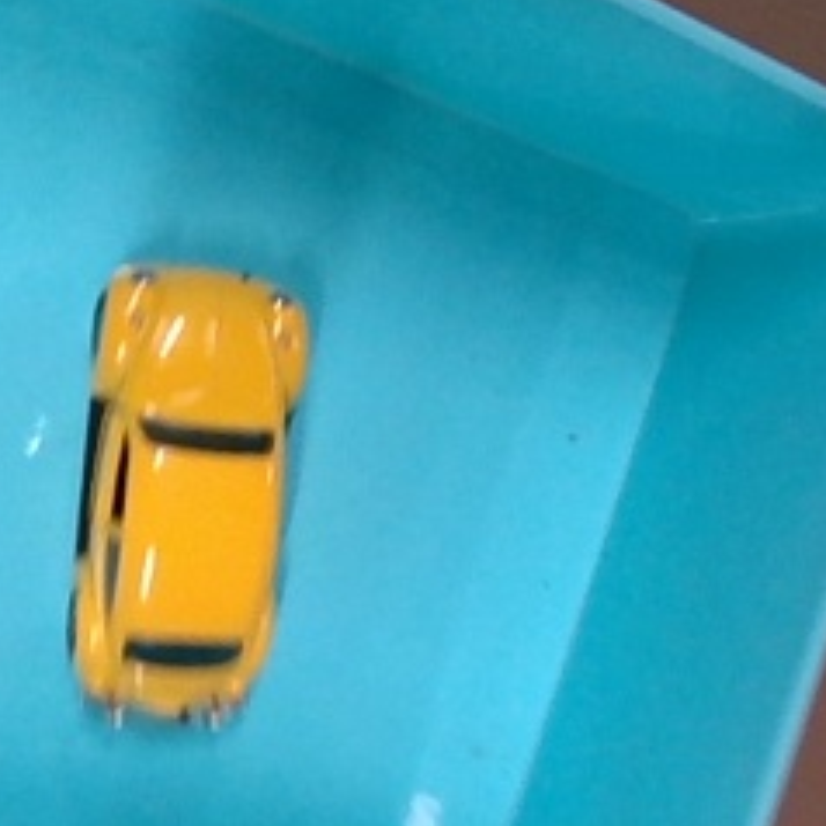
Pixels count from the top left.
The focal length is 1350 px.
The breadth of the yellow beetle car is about 5 cm.
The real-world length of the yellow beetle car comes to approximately 11 cm.
